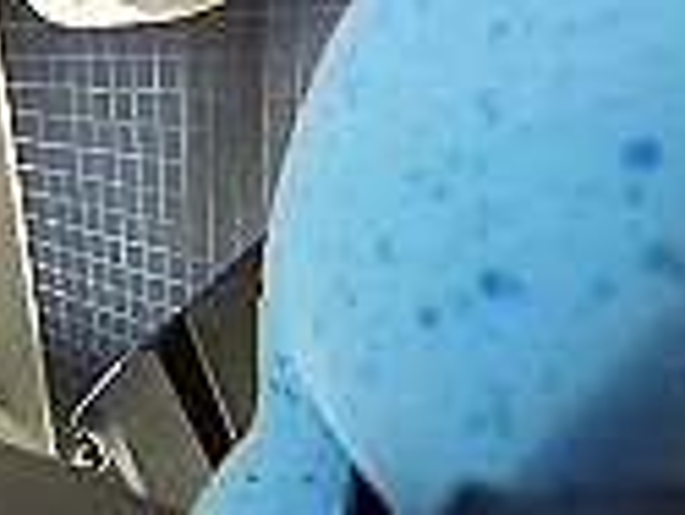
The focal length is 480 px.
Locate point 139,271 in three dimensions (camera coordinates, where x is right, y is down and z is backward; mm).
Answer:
(-370, 25, -857)

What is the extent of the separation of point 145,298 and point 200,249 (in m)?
0.184

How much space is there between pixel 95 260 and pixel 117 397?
0.491 m

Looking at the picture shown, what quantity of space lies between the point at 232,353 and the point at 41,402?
36.78 inches

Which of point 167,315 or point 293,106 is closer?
point 293,106

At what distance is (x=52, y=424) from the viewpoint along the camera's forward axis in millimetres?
1150

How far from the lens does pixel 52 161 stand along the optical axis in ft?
2.962

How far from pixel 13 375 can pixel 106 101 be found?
68.4 centimetres

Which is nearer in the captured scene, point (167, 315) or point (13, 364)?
point (167, 315)

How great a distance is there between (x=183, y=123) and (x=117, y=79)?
158 millimetres

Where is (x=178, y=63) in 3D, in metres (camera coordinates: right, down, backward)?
(-0.247, -0.293, -0.710)

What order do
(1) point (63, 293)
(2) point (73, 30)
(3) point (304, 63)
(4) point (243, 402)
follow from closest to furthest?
1. (4) point (243, 402)
2. (3) point (304, 63)
3. (2) point (73, 30)
4. (1) point (63, 293)

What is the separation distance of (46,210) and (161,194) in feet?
1.125

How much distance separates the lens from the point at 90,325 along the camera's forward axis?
3.180ft

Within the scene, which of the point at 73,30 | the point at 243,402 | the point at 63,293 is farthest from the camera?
the point at 63,293

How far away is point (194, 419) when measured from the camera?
463 millimetres

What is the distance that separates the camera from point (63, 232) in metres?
0.938

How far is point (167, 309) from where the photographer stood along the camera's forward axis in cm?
84.5

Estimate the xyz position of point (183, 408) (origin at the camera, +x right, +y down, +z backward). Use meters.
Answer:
(-0.155, 0.147, -0.460)

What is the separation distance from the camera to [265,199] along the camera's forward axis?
2.264ft

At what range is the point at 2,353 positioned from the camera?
3.345 ft

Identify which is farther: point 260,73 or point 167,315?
point 167,315

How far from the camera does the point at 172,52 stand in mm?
710
